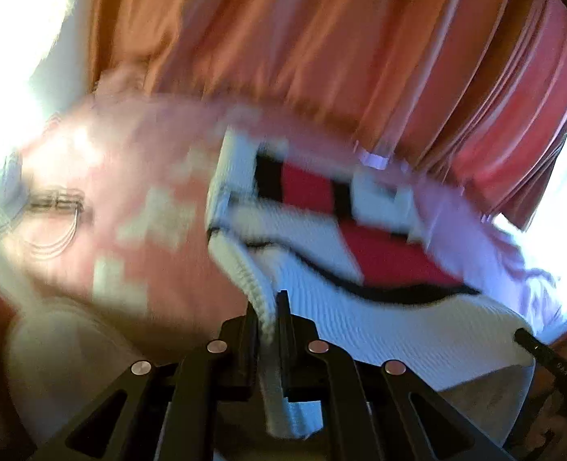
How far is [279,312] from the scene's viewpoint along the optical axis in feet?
0.321

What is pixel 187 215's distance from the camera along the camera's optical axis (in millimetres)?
349

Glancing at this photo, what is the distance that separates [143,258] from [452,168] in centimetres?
106.3

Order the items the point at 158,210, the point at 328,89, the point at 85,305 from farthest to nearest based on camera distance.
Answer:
the point at 328,89 > the point at 158,210 > the point at 85,305

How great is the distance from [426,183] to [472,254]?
296 millimetres

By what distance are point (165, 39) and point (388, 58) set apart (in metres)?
0.575

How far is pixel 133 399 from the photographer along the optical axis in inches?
1.72

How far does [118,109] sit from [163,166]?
279 mm

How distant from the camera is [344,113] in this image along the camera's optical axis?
676mm

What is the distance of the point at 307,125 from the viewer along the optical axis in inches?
27.60

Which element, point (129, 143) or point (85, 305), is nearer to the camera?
point (85, 305)

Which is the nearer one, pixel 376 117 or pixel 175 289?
pixel 175 289

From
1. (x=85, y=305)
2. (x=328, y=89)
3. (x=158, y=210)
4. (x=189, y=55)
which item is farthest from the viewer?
(x=328, y=89)

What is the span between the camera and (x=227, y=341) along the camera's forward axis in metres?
0.079

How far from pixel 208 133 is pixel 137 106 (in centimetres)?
22.6

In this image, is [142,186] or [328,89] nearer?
[142,186]

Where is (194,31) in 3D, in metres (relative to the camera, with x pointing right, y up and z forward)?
(-0.197, 0.464, 0.411)

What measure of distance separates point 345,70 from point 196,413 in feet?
2.391

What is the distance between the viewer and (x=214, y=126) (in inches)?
20.70

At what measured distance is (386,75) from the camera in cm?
56.2

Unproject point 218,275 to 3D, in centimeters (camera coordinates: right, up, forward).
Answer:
(-8.3, -5.8, 31.0)

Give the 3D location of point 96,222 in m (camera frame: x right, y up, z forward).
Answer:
(-0.269, 0.012, 0.286)

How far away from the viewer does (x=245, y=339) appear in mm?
79
